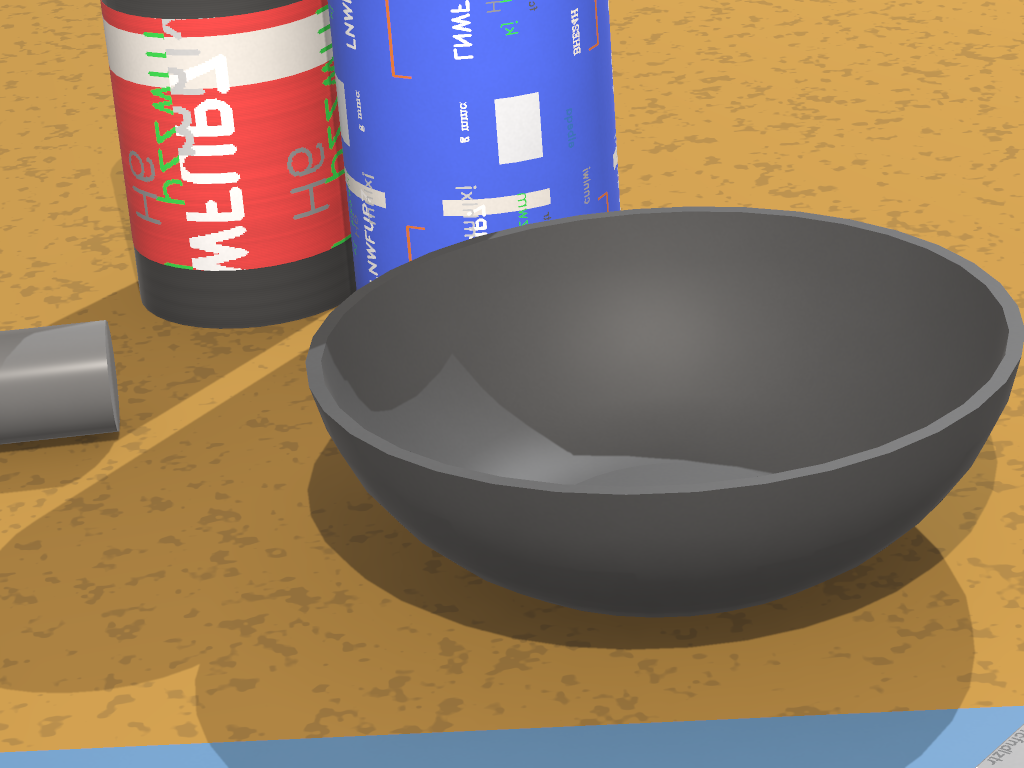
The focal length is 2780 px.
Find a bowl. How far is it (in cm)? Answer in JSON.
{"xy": [667, 400], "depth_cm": 58.5}
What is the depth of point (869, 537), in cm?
49.2
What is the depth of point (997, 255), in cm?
67.2
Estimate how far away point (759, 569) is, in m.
0.485
